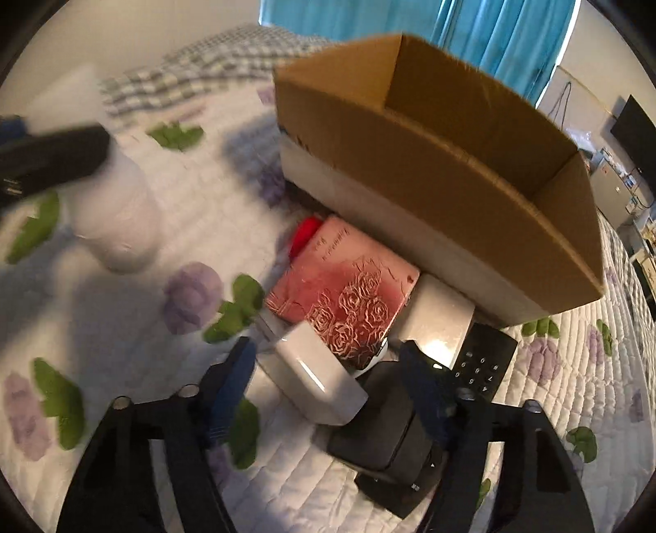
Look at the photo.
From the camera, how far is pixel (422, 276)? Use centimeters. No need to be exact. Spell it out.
sixteen centimetres
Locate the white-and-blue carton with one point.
no white-and-blue carton in view
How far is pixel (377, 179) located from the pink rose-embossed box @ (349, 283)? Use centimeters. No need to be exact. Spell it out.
six centimetres
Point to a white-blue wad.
not in the image
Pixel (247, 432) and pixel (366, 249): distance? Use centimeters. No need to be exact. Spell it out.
twelve centimetres
